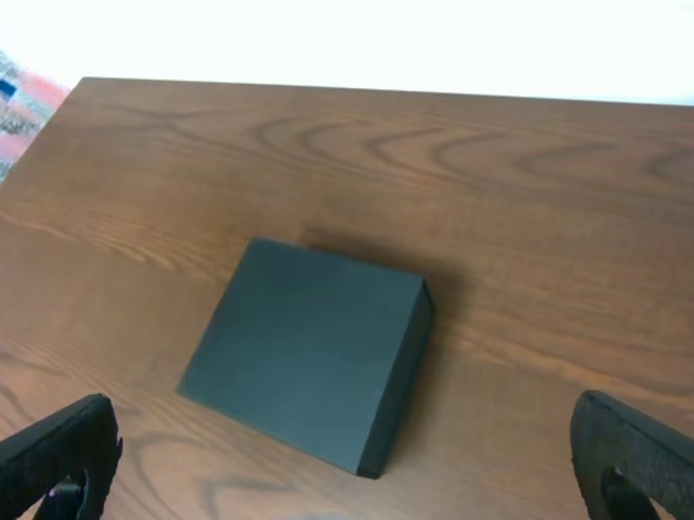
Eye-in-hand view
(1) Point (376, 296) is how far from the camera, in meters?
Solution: It's roughly 0.444 meters from the lens.
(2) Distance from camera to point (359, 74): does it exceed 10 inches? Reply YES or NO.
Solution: YES.
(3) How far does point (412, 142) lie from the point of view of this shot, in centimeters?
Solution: Somewhere near 62.8 centimeters.
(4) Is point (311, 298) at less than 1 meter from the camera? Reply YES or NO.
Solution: YES.
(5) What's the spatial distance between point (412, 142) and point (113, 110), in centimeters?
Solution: My estimate is 61.1 centimeters.
